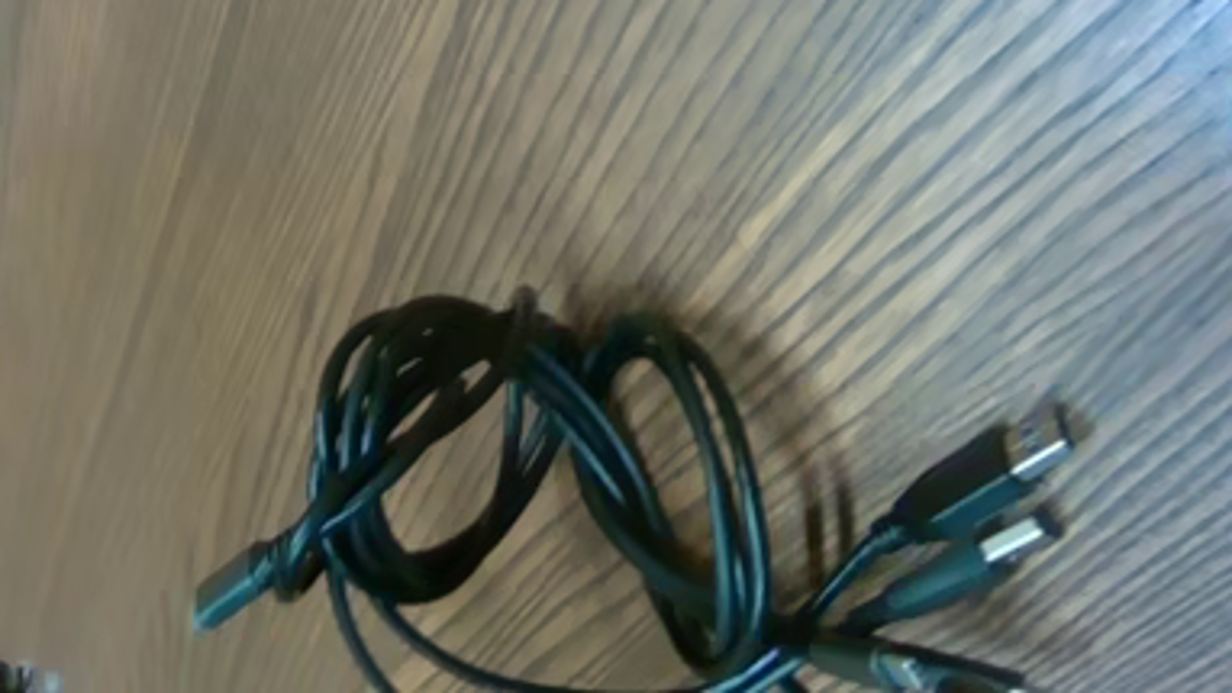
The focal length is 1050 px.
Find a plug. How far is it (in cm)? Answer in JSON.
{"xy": [988, 475], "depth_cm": 22.5}
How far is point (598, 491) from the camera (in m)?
0.30
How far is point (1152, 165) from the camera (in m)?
0.20
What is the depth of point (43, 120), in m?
0.53
